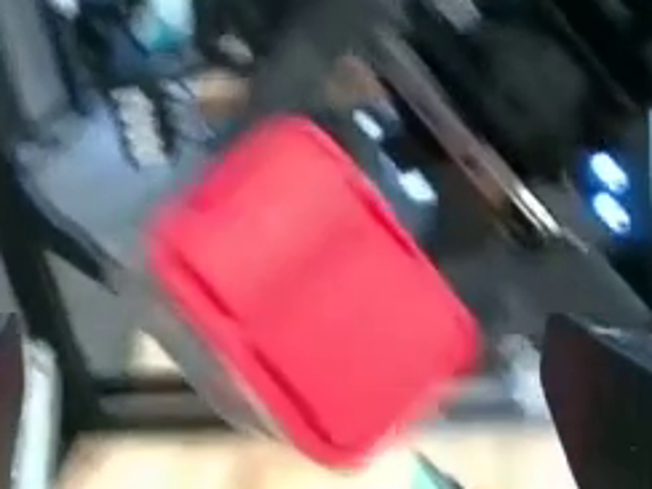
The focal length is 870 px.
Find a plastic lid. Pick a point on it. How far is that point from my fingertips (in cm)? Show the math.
Where the fingertips would meet: pixel (303, 360), depth ≈ 10.9 cm
Plastic lid: pixel (305, 284), depth ≈ 17.4 cm
Ahead = object depth - fingertip depth = 17.4 - 10.9 = 6.5 cm
Right of the fingertips ≈ 0.7 cm
Down from the fingertips ≈ -0.4 cm
Straight-line distance = √(ahead² + right² + down²) = √(6.5² + 0.7² + (-0.4)²) = 6.5 cm
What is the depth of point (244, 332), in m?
0.171
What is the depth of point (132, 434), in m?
0.812
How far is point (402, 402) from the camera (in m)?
0.175
